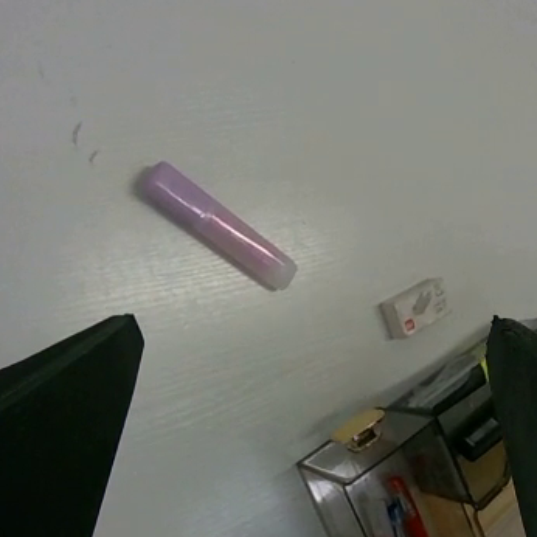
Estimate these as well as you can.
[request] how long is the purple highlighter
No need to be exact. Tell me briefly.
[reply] Around 119 mm, longest side.
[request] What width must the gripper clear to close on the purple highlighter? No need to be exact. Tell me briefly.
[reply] 24 mm, roughly.
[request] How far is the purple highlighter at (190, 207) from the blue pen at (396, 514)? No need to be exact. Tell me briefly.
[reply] roughly 272 mm
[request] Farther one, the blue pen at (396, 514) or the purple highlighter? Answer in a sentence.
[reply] The blue pen lies farther out.
